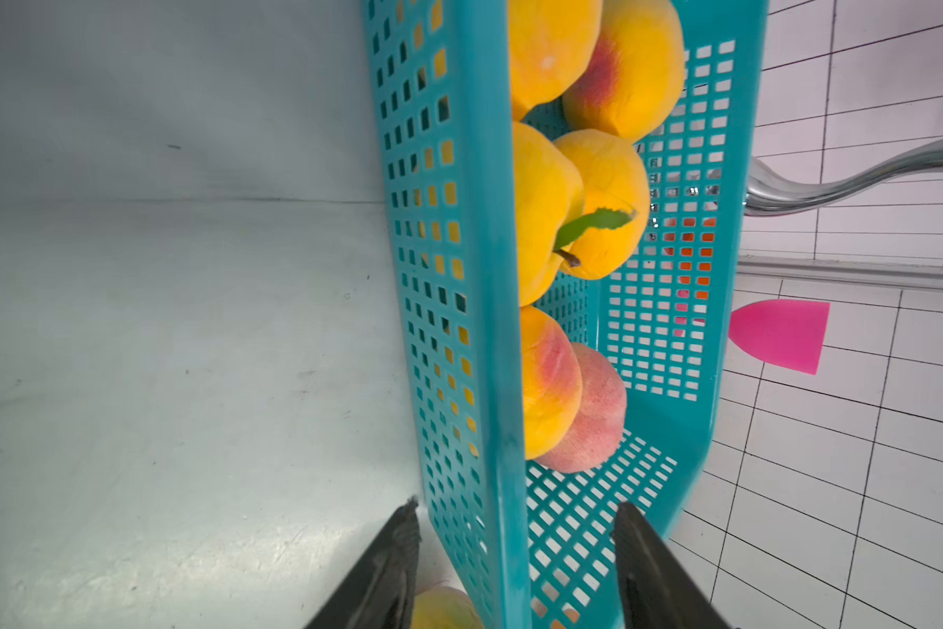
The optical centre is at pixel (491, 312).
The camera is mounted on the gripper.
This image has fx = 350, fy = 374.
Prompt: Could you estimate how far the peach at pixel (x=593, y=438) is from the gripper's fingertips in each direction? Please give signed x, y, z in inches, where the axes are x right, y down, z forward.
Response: (2.1, 0.7, 4.6)

